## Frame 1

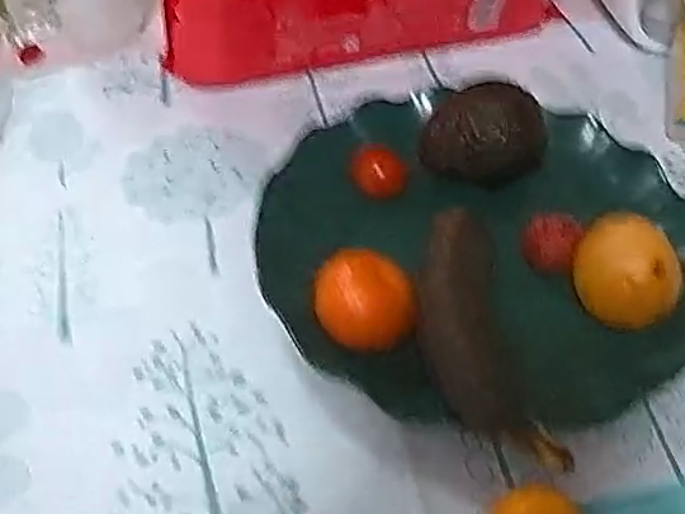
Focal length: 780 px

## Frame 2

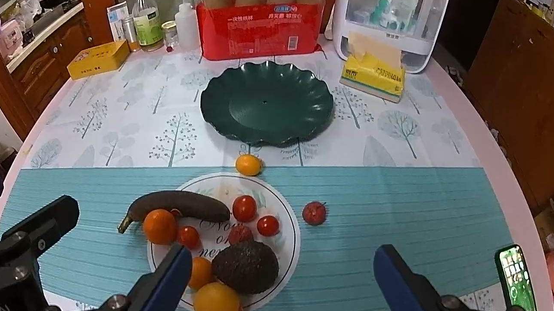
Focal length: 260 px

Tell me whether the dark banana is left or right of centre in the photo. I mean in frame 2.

Left

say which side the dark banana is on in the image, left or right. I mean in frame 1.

Right

